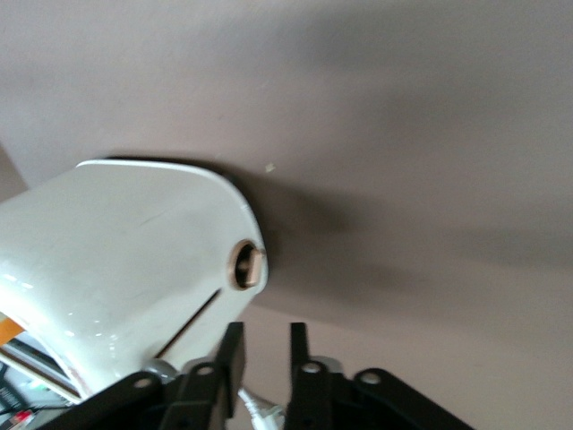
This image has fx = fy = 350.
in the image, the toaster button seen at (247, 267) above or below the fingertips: Above.
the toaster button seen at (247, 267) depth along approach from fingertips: 11 cm.
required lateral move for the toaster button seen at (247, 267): Left.
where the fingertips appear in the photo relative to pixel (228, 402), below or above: Above.
